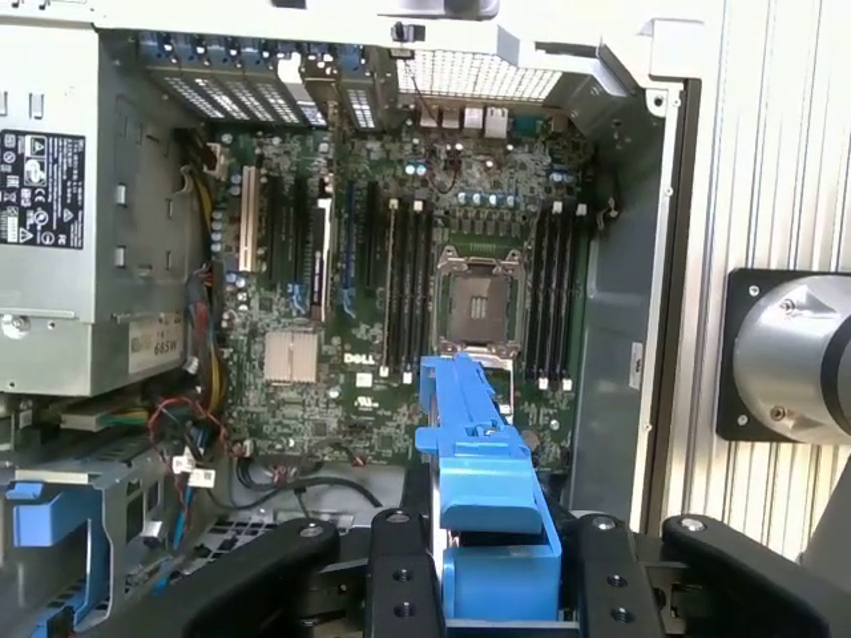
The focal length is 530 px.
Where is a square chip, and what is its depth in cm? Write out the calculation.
Position in the image: (480, 293)
Edges: (476, 345), (480, 268)
Size in pixels = sqrt((480 - 476)^2 + (345 - 268)^2) = 77 px
Physical size ≈ 6.6 cm
Depth = focal length * physical size / size in pixels = 530 * 6.6 / 77 = 45.4 cm
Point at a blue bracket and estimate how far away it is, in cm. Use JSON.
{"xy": [492, 492], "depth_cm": 11.1}
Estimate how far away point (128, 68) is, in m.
0.323
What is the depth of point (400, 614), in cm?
8.4
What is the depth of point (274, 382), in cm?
45.7
